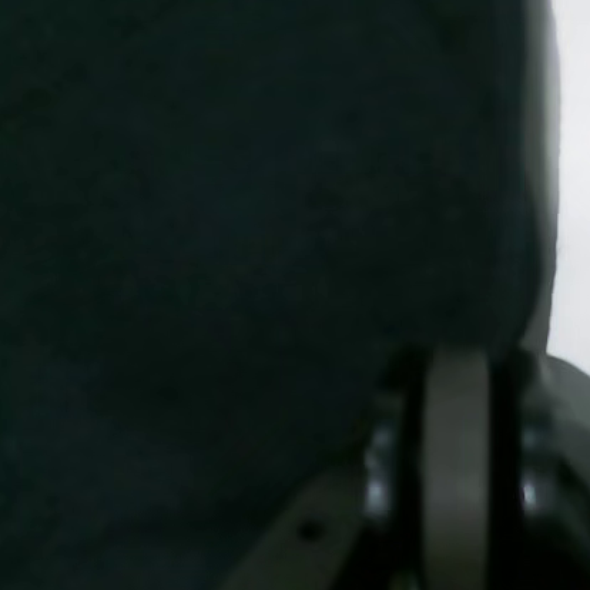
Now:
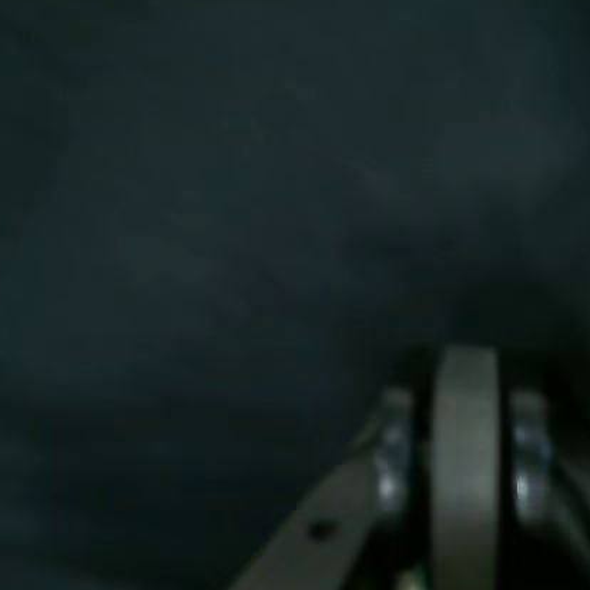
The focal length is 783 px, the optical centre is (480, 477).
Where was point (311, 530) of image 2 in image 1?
on the gripper
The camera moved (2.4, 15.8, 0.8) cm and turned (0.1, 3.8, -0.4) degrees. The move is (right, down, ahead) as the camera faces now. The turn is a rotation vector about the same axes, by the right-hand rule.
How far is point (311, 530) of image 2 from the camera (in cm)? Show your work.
Match in image 1: it moves with the camera, so can't triangulate
Depth ≈ 8.7 cm
